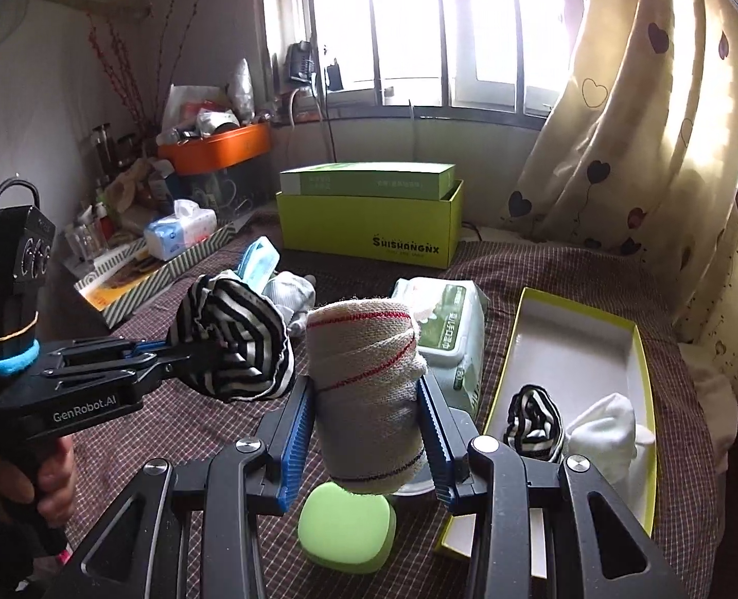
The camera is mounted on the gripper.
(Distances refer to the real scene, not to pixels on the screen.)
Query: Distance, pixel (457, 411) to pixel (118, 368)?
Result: 15.0 centimeters
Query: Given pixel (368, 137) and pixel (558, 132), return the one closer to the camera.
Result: pixel (558, 132)
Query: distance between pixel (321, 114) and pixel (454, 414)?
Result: 69.9 centimeters
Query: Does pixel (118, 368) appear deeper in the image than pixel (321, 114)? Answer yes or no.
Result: no
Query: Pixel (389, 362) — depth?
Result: 10.8 centimeters
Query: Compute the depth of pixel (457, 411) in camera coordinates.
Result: 9.4 centimeters
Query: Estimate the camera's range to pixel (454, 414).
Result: 9.2 centimeters
